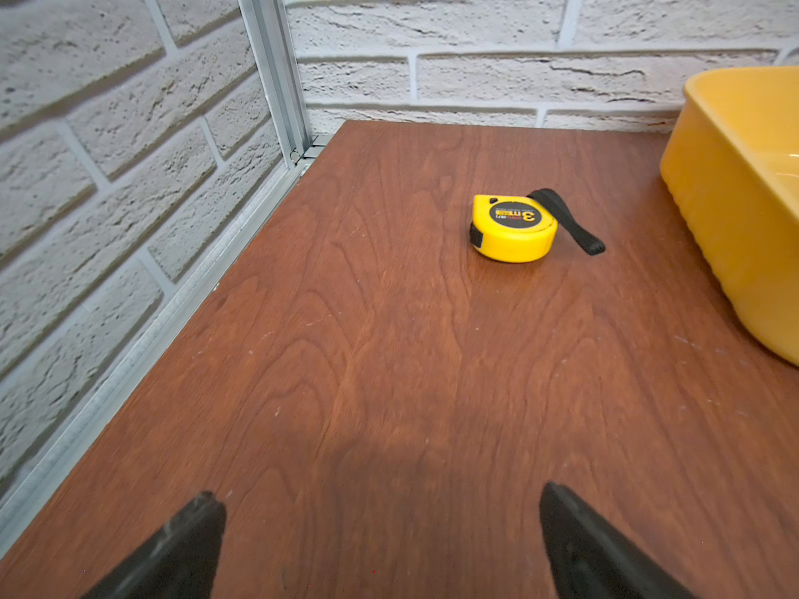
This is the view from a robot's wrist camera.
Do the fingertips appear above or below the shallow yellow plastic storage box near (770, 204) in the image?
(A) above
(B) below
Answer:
(B) below
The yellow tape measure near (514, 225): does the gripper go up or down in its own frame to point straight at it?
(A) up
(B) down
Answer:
(A) up
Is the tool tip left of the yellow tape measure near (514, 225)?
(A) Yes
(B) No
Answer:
(A) Yes
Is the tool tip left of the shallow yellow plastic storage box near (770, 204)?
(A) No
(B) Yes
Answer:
(B) Yes
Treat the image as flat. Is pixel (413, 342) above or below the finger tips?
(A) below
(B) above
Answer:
(B) above
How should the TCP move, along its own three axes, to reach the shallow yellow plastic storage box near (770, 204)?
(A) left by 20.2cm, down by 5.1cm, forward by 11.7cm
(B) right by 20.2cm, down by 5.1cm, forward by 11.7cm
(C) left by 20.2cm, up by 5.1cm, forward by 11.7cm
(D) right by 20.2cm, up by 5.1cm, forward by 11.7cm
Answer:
(D) right by 20.2cm, up by 5.1cm, forward by 11.7cm
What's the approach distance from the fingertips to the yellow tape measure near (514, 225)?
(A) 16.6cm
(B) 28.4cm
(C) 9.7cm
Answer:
(A) 16.6cm
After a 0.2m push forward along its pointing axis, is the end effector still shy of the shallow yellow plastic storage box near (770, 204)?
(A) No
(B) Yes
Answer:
(A) No
